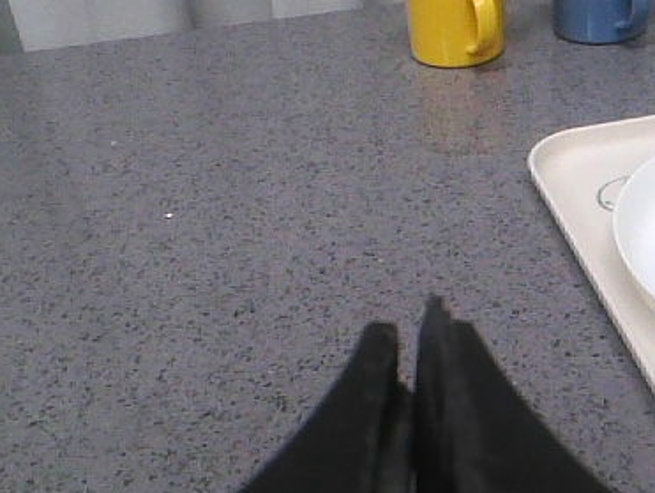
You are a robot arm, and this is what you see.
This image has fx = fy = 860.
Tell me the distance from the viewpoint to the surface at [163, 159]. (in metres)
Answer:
about 0.53 metres
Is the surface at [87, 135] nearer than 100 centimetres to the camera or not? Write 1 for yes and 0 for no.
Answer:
1
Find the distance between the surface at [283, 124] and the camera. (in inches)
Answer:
about 22 inches
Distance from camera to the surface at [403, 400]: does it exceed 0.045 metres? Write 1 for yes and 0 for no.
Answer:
1
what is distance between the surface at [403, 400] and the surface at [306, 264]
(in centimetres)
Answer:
about 31 centimetres
